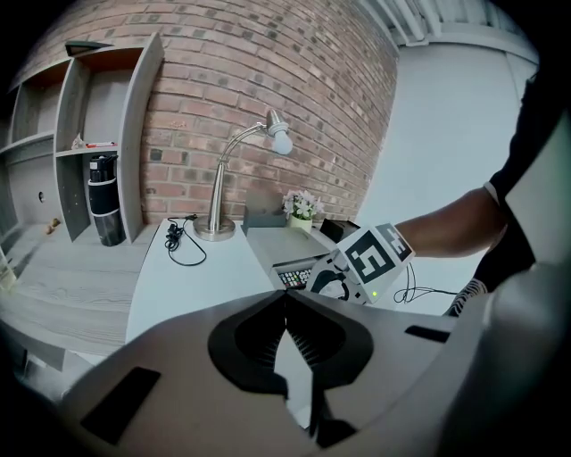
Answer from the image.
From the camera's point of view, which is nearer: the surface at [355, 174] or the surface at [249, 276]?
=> the surface at [249, 276]
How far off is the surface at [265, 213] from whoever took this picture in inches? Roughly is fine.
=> approx. 20 in
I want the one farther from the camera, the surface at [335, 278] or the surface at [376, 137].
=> the surface at [376, 137]
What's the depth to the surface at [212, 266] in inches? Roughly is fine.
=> approx. 12 in
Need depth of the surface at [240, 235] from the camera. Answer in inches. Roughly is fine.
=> approx. 19 in
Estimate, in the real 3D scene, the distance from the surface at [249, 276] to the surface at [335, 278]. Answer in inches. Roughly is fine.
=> approx. 8 in
